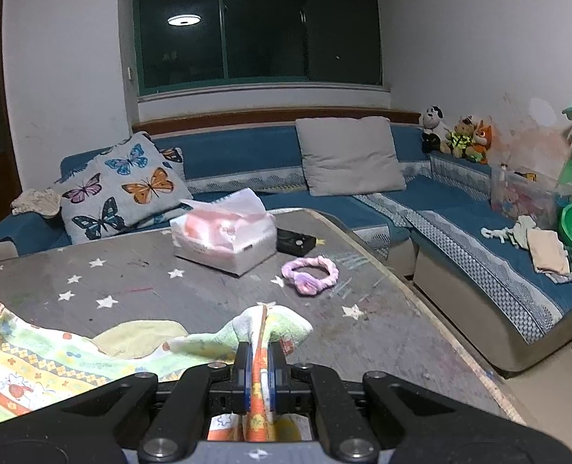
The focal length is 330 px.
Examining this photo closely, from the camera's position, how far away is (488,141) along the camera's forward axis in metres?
1.713

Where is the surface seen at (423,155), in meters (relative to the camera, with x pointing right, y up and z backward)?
(0.937, 0.537, -2.099)

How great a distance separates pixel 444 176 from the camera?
193.2cm

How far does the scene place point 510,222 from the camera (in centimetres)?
132.9

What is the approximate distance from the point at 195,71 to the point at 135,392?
8.869 feet

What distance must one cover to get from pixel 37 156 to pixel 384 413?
223.7 cm

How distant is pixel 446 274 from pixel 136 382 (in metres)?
1.367

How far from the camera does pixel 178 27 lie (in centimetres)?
215.6

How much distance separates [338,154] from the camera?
1837mm

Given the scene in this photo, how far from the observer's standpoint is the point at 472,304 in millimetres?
1104

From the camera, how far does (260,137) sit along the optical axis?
1.834 m

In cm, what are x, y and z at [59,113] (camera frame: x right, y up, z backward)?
(-132.6, 76.3, -157.1)

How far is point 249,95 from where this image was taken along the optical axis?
92.23 inches

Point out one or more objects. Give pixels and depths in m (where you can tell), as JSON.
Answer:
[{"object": "small black box", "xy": [296, 242], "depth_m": 0.448}, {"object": "blue sofa", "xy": [460, 229], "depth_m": 1.316}, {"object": "pink scrunchie-like band", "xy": [310, 274]}, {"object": "pink tissue pack", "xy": [225, 236], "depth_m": 0.396}]

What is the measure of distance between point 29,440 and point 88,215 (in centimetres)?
152.9

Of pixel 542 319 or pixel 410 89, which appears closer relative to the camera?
pixel 542 319

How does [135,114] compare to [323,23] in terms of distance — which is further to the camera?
[323,23]

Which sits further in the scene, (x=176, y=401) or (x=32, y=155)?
(x=32, y=155)
